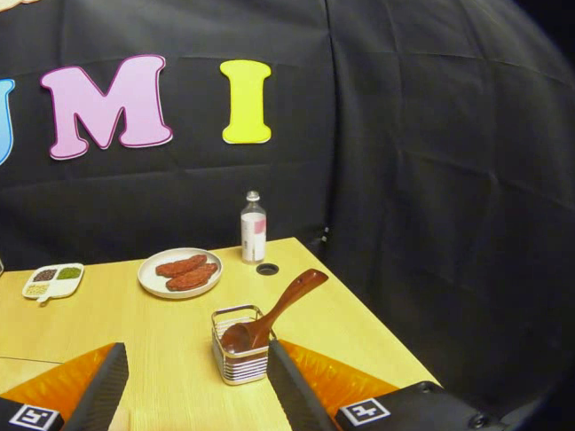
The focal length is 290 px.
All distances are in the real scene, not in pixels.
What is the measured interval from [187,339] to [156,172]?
0.543 m

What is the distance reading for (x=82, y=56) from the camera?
1.692 feet

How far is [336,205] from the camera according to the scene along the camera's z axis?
1.095 meters

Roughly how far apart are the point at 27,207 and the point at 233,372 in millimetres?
766

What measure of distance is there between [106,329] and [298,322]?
0.367 meters

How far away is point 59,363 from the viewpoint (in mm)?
300

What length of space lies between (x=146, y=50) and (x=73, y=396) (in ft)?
2.891

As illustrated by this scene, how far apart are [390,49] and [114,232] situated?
1137mm

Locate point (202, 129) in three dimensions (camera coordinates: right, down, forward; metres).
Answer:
(-0.235, -0.292, 0.775)

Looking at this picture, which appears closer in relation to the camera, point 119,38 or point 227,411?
point 227,411

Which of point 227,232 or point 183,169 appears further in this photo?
point 227,232

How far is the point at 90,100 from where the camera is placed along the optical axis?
57.4 cm

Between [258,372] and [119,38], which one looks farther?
[119,38]

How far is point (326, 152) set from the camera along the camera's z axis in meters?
1.034

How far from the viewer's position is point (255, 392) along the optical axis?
1.094 feet

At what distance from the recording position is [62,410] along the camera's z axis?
0.165ft

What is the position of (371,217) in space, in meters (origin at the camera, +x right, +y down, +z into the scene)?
(0.300, 0.007, 0.975)

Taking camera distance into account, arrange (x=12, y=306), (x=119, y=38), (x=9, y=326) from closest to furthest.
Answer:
(x=9, y=326), (x=12, y=306), (x=119, y=38)

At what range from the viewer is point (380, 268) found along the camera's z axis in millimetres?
955

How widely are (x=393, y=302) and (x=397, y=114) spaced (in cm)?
68.8

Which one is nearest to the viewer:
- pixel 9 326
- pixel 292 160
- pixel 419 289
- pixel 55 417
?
pixel 55 417

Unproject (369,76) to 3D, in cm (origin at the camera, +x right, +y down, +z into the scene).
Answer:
(32.8, -53.0, 85.7)

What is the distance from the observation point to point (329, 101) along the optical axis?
98.4 centimetres
